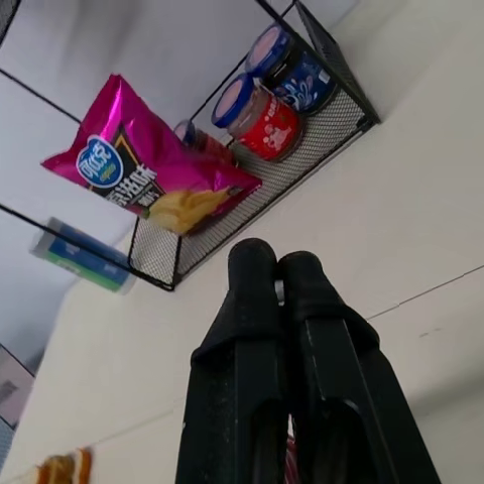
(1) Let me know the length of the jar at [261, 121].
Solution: 9.2 cm end to end.
